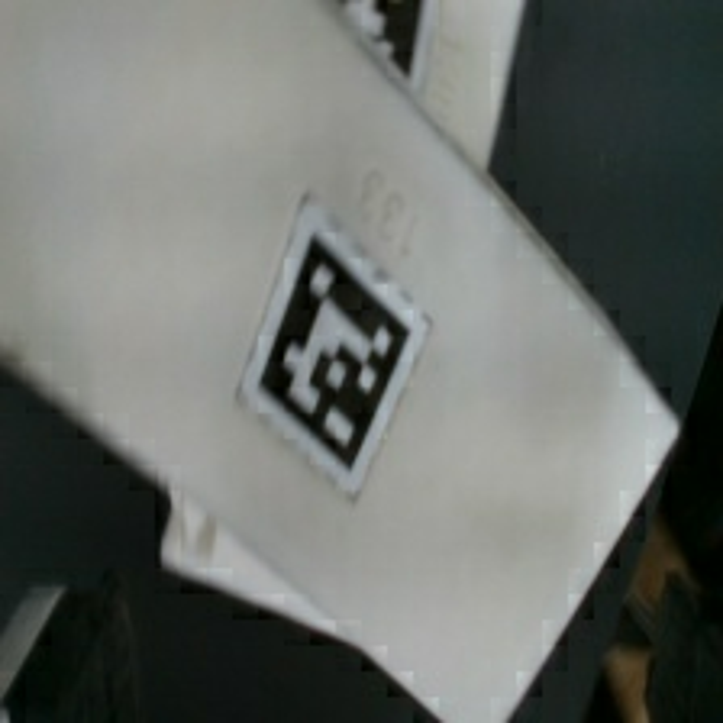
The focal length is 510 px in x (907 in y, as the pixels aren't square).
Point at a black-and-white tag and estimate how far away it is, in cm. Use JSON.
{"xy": [337, 343], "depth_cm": 9.4}
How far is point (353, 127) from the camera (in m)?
0.084
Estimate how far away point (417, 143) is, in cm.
8.6
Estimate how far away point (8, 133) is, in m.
0.082
